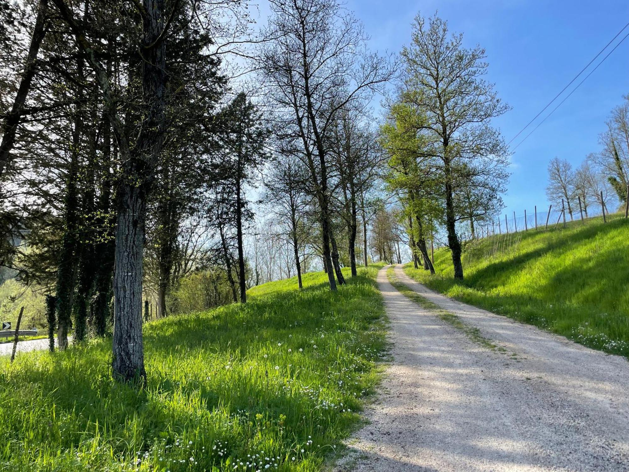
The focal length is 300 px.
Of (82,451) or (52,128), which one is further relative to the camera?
(52,128)

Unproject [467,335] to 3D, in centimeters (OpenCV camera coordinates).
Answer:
(370, 239, 716)

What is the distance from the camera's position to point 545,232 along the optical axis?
67.4 feet

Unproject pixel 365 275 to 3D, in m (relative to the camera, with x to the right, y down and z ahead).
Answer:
(4.12, 3.23, 24.09)

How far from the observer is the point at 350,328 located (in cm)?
828

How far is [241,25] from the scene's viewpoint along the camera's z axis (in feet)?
18.2

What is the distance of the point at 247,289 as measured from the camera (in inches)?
1640

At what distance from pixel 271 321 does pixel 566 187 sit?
206 feet

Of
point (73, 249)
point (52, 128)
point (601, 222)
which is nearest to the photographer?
point (52, 128)

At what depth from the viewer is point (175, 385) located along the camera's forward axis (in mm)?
4516

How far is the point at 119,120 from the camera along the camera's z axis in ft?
16.0

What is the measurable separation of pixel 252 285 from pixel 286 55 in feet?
144

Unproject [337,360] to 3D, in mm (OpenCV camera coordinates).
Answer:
(449, 2411, 5770)

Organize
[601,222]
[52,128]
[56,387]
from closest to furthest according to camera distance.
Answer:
[56,387] < [52,128] < [601,222]

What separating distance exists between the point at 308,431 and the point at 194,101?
217 inches

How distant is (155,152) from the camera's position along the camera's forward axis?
496cm

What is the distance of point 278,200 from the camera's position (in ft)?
54.5

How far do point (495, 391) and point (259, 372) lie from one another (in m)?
3.53

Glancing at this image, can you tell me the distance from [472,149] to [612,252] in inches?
310

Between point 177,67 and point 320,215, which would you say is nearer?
point 177,67

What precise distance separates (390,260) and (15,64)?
6182 centimetres

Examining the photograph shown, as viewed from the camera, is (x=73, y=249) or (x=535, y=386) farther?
(x=73, y=249)

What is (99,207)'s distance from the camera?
35.6 ft
